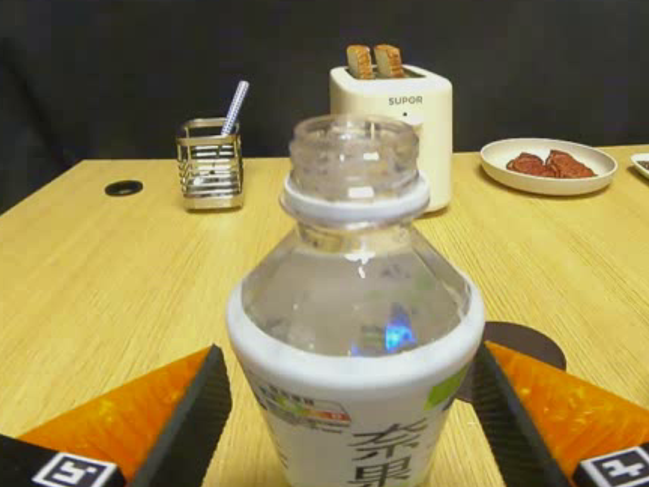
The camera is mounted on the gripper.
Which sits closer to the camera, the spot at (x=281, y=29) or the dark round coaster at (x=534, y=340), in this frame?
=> I'd say the dark round coaster at (x=534, y=340).
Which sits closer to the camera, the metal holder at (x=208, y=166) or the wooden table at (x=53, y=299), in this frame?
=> I'd say the wooden table.
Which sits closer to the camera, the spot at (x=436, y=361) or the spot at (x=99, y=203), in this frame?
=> I'd say the spot at (x=436, y=361).
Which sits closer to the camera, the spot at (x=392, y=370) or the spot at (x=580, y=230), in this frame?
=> I'd say the spot at (x=392, y=370).
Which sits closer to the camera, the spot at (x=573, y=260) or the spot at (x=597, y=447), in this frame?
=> I'd say the spot at (x=597, y=447).
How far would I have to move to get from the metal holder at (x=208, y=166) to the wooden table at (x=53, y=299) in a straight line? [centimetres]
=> approx 25.3 centimeters
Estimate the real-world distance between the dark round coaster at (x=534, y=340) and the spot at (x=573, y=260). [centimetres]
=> roughly 14.5 centimeters
